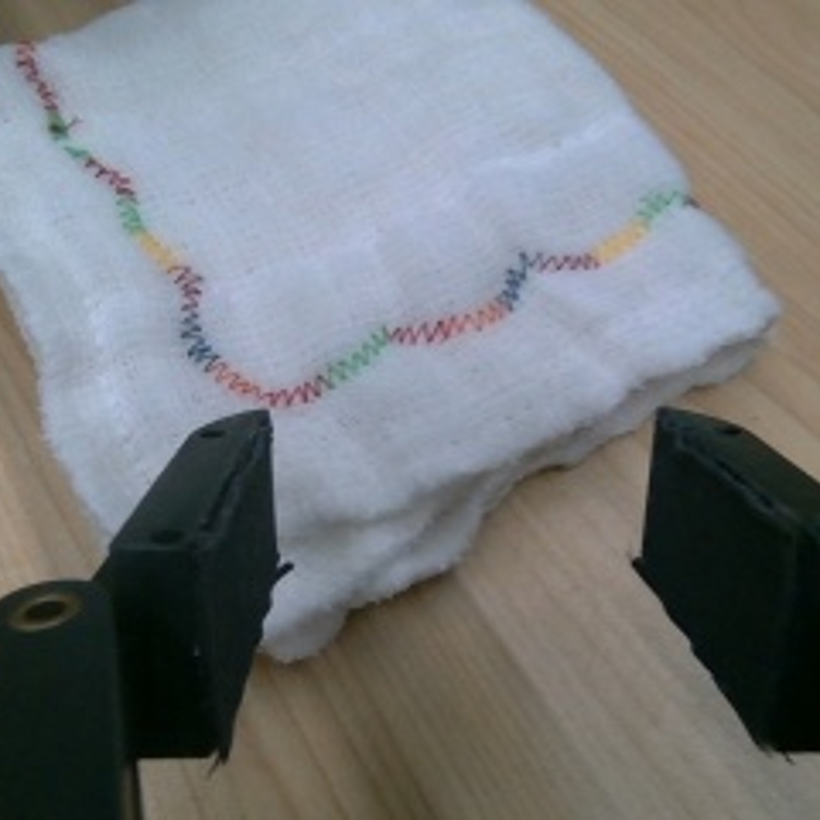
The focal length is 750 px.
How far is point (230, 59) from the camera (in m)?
0.165
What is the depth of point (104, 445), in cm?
12.3
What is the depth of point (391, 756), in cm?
12.2
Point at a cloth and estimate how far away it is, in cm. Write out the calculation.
Location: (360, 220)
Edge pixels: (41, 405), (589, 58)
Span in pixels = sqrt((589 - 41)^2 + (405 - 58)^2) = 649 px
Physical span: about 13.3 cm
Depth = focal length * physical span / span in pixels = 750 * 13.3 / 649 = 15.4 cm
